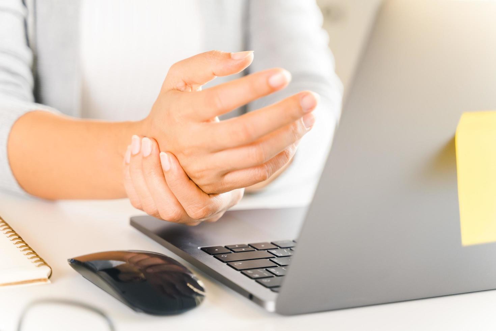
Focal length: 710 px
does the spot at <268, 147> sit closer to the lens than the spot at <421, 134> does
Format: JSON
Answer:
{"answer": false}
how far away is the keyboard key at <244, 256> from the camera in this shot
Report lengths in cm. Format: JSON
Answer:
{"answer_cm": 53.8}
what depth is the spot at <232, 275> at
Report lengths in cm. Format: JSON
Answer:
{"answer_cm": 50.6}
If I drew a straight line from the black computer mouse at <143, 280> to the keyboard key at <244, 256>, how long would it be in cm? Format: JSON
Answer:
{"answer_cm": 9.5}
Could you estimate how far the black computer mouse at <143, 280> is from the camera in cm? Format: JSON
Answer:
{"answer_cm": 47.1}
Tell me how far into the scene the spot at <390, 251> sits, measured from the camera. Report lengths in cm. Format: JSON
Answer:
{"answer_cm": 46.9}
